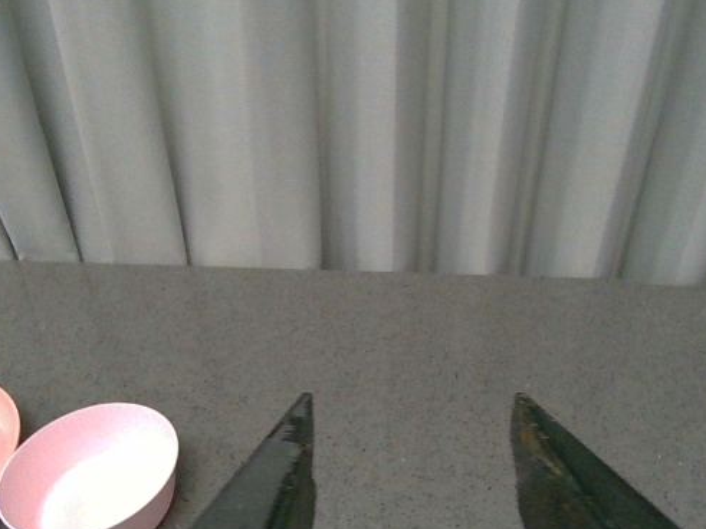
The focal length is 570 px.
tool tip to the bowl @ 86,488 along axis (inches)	8.4
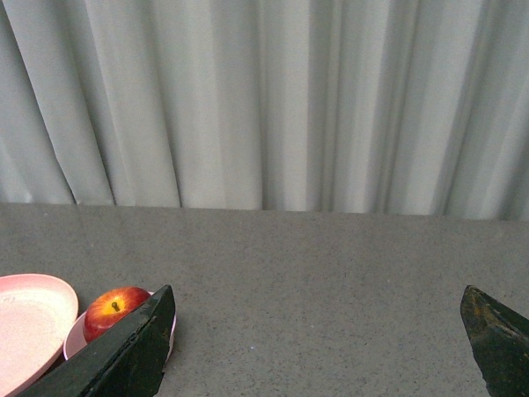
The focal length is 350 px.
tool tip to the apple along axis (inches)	7.7
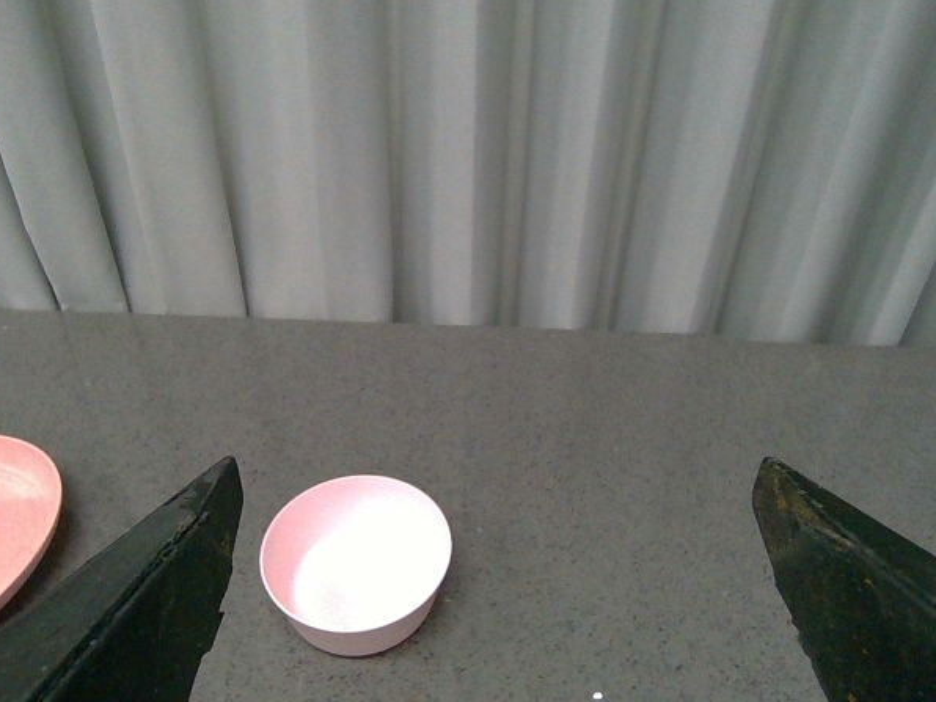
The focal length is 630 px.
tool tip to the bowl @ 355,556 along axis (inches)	8.9
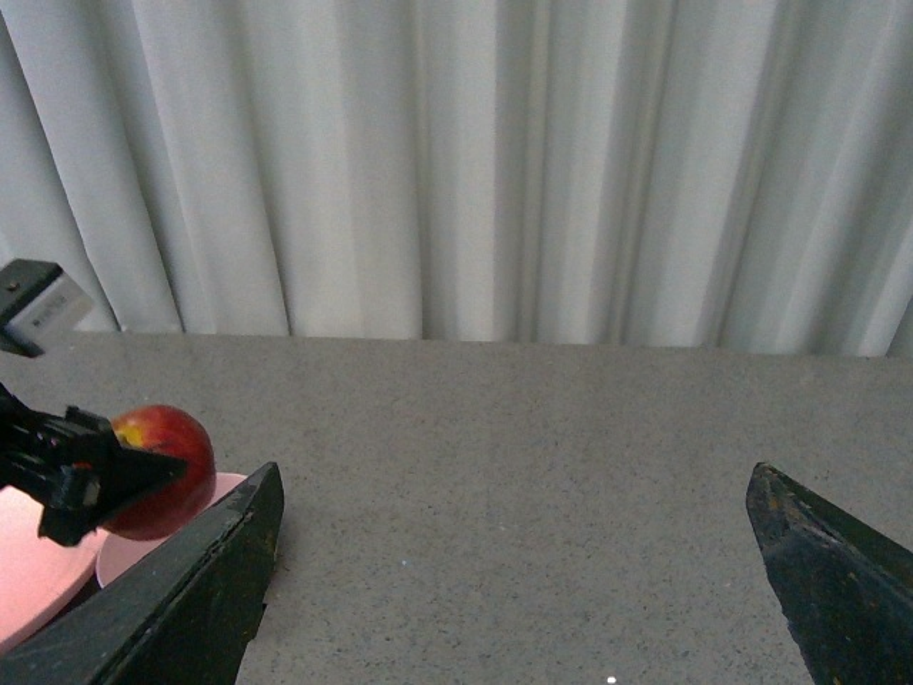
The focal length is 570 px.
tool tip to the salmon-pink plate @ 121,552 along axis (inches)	7.7
